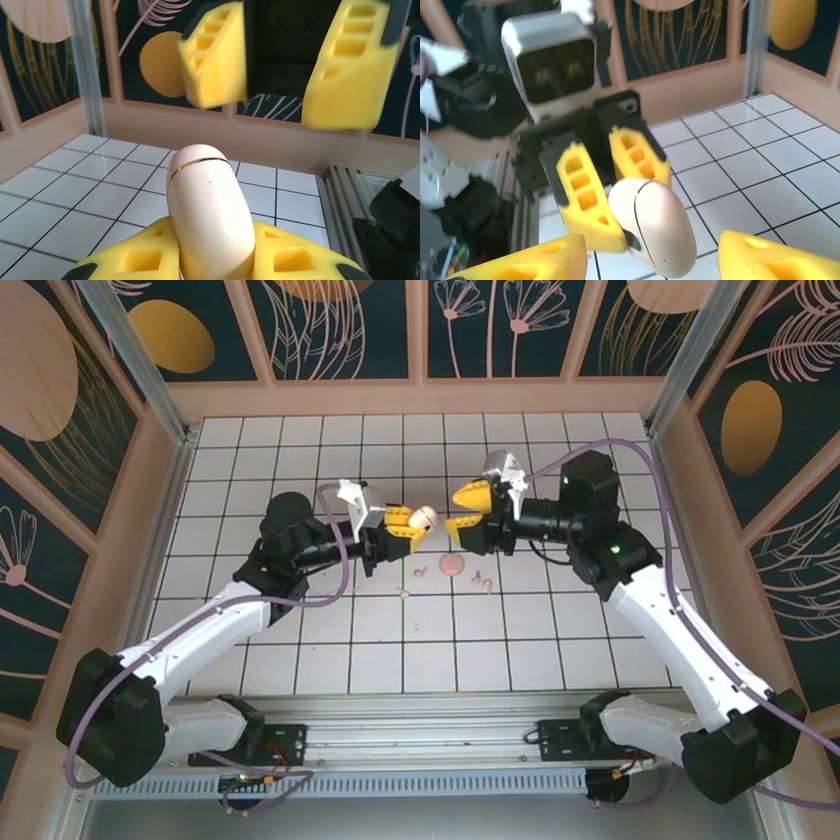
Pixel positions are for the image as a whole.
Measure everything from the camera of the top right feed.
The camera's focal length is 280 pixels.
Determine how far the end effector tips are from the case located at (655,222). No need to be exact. Roughly 0.03 meters.
